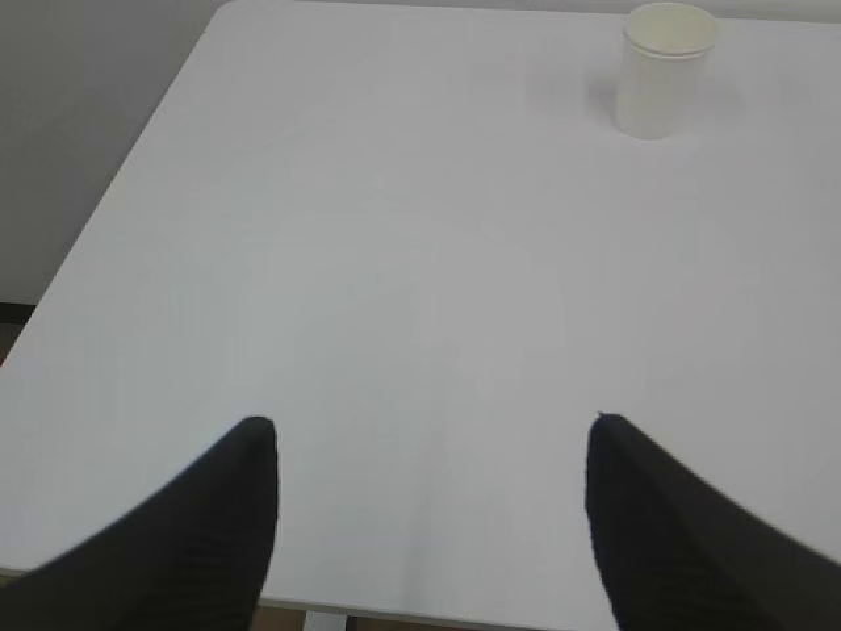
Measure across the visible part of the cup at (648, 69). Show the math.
True size ≈ 5.7 cm
Endpoints: (621, 66), (698, 75)
Apparent size = sqrt((698 - 621)^2 + (75 - 66)^2) = 78 px
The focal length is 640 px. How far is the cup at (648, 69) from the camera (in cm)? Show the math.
Distance = focal length * true size / apparent size = 640 * 5.7 / 78 = 46.8 cm
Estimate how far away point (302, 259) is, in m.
0.465
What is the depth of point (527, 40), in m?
0.641
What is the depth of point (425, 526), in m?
0.344
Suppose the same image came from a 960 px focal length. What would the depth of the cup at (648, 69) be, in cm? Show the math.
Distance = focal length * true size / apparent size = 960 * 5.7 / 78 = 70.2 cm
